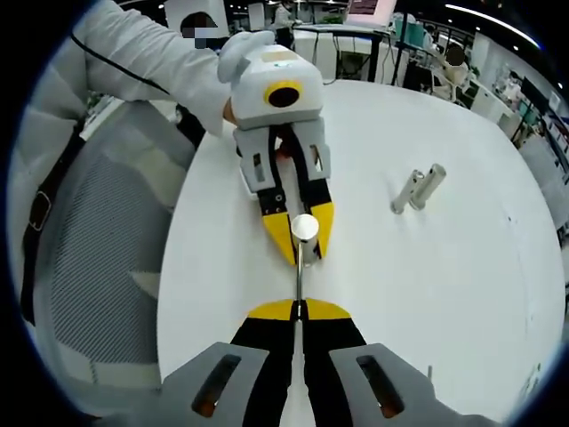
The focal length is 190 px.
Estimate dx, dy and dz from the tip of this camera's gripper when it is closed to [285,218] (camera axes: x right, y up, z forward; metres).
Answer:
(-0.010, 0.060, 0.028)

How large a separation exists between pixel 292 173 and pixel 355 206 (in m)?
0.090

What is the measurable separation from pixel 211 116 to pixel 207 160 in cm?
8.5

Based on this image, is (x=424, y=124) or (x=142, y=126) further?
(x=424, y=124)

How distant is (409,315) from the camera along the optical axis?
0.142 meters

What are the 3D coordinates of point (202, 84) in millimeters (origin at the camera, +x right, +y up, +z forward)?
(-105, 153, 160)

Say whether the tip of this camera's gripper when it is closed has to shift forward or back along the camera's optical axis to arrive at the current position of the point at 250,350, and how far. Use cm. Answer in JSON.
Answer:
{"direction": "back", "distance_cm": 7.3}

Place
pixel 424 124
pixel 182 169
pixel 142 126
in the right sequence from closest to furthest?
pixel 142 126 → pixel 182 169 → pixel 424 124

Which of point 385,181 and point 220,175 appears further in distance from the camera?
point 220,175

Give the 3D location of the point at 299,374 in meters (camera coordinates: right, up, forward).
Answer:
(0.005, -0.141, 0.124)

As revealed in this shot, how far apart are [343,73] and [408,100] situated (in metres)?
2.026

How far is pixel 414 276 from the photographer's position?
16.1 cm

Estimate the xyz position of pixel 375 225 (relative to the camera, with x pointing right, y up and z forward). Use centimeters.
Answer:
(9.2, -1.0, 19.5)

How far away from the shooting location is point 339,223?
19.8cm

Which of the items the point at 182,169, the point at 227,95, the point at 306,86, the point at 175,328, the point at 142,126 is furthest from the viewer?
the point at 182,169

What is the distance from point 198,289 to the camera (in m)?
0.168

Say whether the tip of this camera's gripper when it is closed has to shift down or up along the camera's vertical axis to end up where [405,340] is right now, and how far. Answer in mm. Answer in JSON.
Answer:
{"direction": "down", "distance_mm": 59}

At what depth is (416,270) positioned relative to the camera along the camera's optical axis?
0.164 meters

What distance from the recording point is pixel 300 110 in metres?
0.138

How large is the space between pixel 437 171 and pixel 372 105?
27.0 cm

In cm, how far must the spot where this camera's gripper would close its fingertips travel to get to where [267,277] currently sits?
5.7

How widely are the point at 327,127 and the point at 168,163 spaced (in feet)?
0.877

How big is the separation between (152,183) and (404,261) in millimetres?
343

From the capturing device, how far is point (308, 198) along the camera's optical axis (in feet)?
0.516

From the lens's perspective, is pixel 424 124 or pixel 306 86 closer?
pixel 306 86

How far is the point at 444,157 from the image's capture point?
0.820 ft

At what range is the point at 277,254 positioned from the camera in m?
0.185
